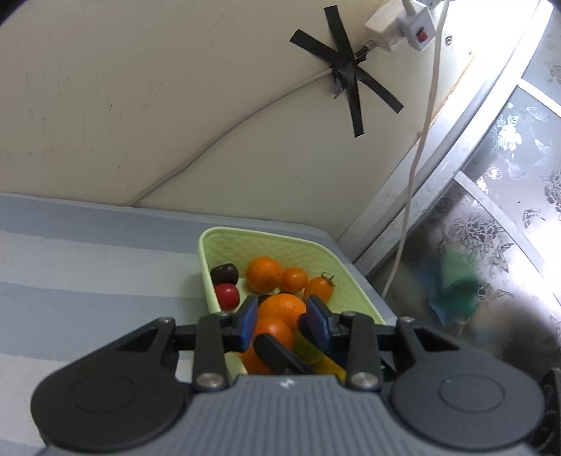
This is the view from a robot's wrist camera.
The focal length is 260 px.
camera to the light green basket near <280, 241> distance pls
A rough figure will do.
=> It's roughly 0.28 m from the lens.
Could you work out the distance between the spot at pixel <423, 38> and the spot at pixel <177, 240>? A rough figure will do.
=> Somewhere around 0.38 m.
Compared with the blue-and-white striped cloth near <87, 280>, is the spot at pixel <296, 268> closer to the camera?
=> No
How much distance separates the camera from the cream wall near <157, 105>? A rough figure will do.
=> 0.22 m.
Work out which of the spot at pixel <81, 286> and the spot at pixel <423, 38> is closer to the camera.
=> I'd say the spot at pixel <81, 286>.
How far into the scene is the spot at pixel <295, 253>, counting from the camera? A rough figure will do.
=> Maybe 0.30 m.
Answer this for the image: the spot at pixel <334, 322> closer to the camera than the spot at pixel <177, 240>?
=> Yes
